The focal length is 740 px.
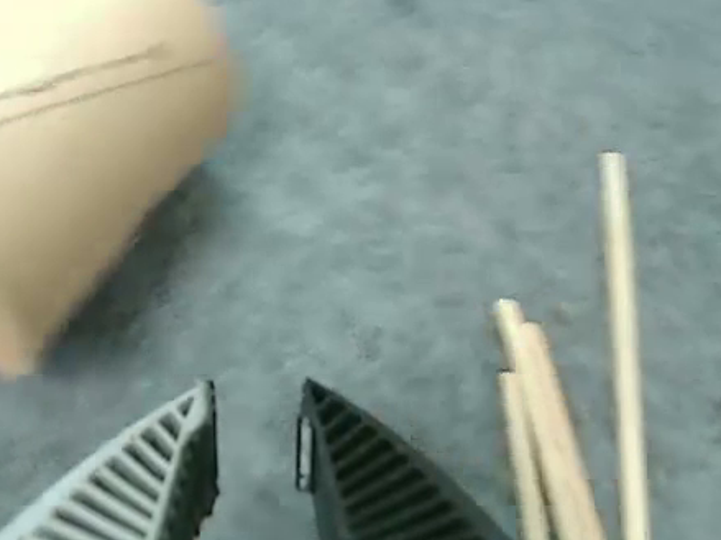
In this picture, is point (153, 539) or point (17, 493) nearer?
point (153, 539)

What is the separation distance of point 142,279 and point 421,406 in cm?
7.9

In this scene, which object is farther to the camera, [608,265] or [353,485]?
[608,265]

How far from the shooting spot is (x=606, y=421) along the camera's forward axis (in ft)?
0.658

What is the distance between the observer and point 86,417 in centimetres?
17.2

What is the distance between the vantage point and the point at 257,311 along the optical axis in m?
0.191

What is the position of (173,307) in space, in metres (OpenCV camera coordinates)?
(-0.048, 0.010, 0.187)

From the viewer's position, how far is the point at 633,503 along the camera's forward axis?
0.193m

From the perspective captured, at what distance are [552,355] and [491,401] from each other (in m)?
0.022

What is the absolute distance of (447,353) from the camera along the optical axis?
19.8 cm

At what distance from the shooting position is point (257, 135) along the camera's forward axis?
0.208m

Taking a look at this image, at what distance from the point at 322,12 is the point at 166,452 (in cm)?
15.8

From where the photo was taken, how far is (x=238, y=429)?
0.179m

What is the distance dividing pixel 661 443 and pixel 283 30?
0.157 m

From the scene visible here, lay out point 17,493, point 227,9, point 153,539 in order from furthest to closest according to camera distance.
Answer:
point 227,9 > point 17,493 > point 153,539

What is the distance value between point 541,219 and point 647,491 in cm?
7.8

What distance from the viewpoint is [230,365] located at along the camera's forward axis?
185 mm

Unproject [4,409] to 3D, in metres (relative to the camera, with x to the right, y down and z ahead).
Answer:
(-0.085, 0.033, 0.170)

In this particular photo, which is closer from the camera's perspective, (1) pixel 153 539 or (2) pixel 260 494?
(1) pixel 153 539

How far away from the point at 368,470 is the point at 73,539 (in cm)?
4.2

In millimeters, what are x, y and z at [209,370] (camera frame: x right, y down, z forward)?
(-38, 25, 183)

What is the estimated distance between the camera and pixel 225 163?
0.203 metres

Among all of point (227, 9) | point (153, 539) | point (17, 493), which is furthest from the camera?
point (227, 9)
